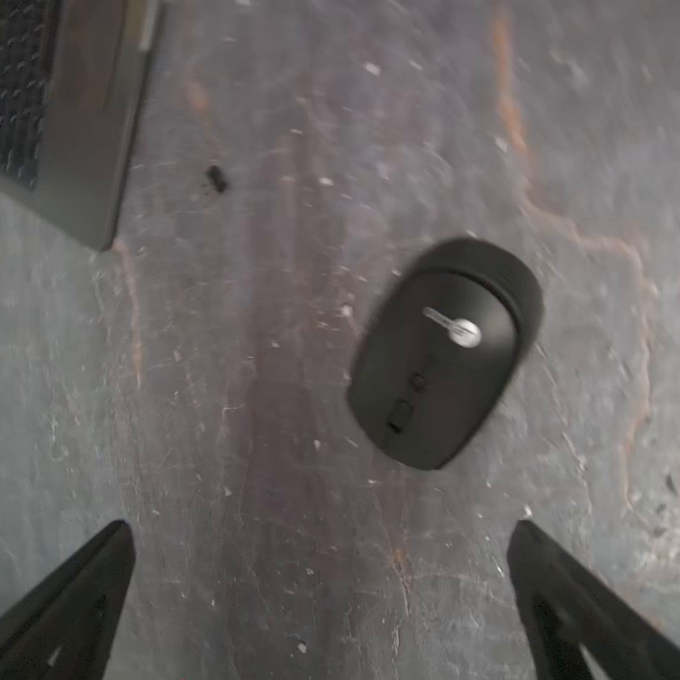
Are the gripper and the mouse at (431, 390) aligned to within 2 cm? no
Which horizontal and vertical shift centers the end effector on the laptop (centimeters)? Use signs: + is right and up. [-26.3, 11.7]
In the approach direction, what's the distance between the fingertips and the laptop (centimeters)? 30.5
